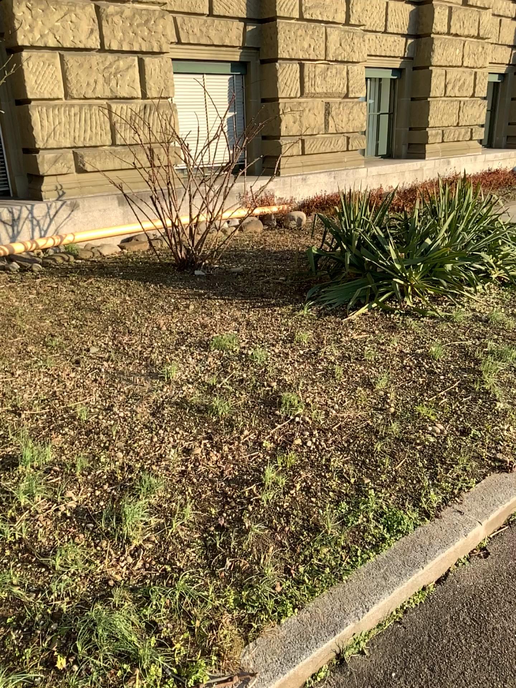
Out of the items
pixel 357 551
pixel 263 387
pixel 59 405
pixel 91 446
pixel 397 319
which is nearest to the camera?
pixel 357 551

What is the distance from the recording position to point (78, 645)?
1619 millimetres

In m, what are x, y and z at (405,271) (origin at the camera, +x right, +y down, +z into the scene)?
(1.19, -0.52, 4.55)

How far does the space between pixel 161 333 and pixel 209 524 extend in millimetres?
2004

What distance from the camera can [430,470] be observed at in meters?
2.46

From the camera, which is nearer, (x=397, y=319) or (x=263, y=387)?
(x=263, y=387)

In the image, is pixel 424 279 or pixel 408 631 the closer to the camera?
pixel 408 631

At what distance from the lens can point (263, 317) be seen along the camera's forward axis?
422 centimetres

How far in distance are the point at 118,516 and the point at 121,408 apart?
88cm

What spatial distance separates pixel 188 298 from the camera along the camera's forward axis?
464 cm

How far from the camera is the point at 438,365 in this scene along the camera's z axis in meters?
3.41

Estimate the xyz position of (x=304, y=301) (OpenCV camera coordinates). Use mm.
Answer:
(372, -281, 4539)

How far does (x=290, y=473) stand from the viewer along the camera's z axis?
245 cm

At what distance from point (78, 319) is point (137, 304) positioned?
0.53m

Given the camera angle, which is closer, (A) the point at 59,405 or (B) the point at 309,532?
(B) the point at 309,532

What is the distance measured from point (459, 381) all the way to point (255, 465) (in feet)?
4.53

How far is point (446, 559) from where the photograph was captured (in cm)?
204

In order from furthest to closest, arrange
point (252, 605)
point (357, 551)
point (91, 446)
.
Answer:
1. point (91, 446)
2. point (357, 551)
3. point (252, 605)

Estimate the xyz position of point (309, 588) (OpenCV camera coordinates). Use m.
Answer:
(0.17, 0.82, 1.86)

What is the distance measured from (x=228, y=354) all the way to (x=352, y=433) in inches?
43.9

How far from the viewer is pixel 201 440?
2.69 m

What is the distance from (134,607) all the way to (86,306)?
3.01 meters

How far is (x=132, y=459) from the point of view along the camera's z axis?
252cm
